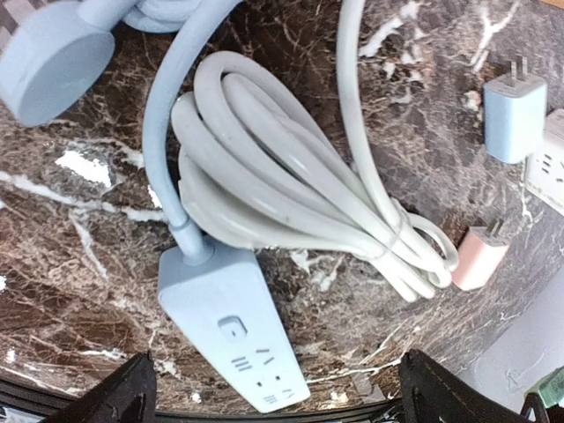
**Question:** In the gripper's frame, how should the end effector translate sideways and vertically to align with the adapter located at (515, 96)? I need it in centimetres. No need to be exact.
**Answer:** Right by 12 centimetres, up by 10 centimetres

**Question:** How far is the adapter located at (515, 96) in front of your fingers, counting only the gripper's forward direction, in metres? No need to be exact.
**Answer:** Approx. 0.06 metres

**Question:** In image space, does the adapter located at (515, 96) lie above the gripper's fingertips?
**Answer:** Yes

